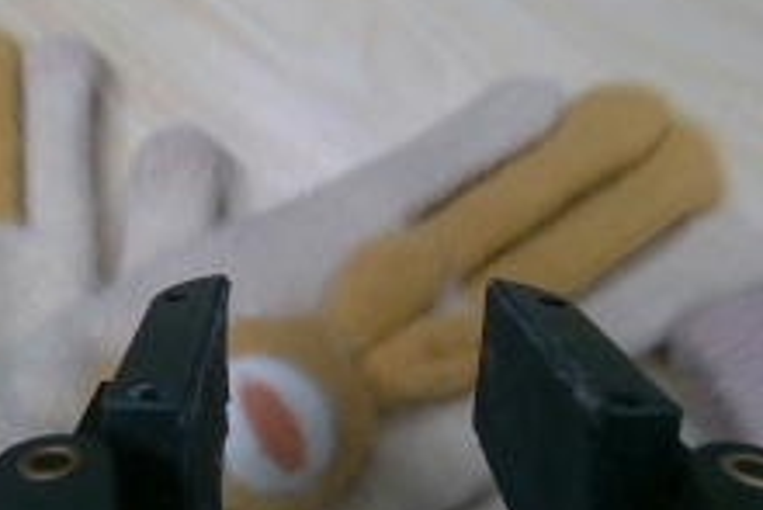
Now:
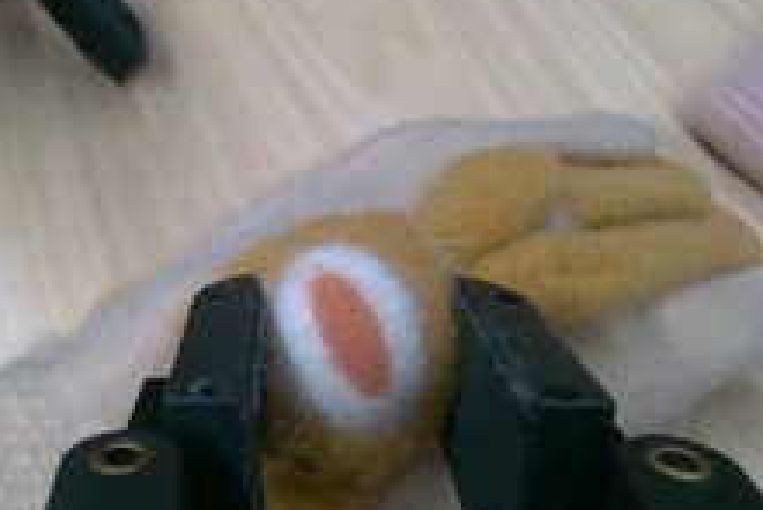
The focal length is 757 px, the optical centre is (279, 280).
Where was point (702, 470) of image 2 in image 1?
on the gripper
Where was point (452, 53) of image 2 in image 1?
out of view
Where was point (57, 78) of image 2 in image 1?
out of view
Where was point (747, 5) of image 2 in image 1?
out of view
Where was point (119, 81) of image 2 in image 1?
out of view
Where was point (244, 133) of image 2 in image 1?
out of view
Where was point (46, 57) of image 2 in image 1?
out of view
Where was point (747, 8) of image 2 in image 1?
out of view
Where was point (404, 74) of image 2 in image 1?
out of view
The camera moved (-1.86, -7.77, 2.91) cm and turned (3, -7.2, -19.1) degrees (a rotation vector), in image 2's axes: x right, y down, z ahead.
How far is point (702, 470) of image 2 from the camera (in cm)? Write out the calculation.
Same point in image 1: it moves with the camera, so can't triangulate
Depth ≈ 6.7 cm
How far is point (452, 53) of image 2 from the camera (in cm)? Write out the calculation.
Same point in image 1: out of view, so can't triangulate
Depth ≈ 22.5 cm
